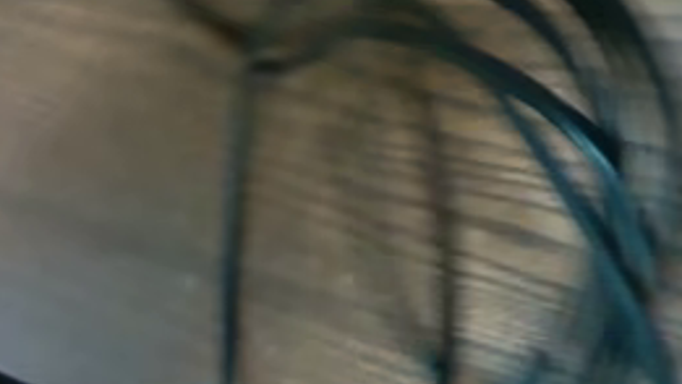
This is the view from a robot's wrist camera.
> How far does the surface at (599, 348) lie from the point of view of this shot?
21.6 centimeters.
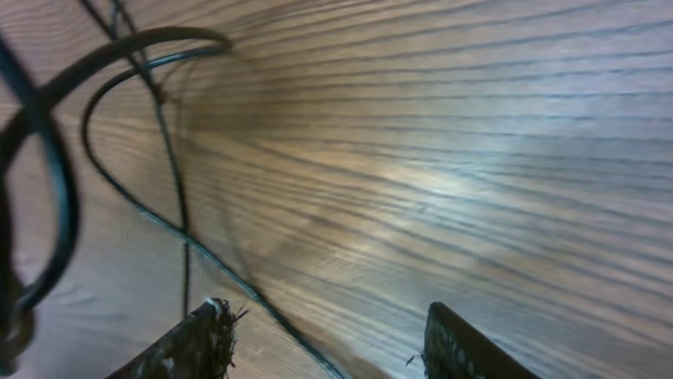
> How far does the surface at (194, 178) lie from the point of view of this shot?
25.2 centimeters.
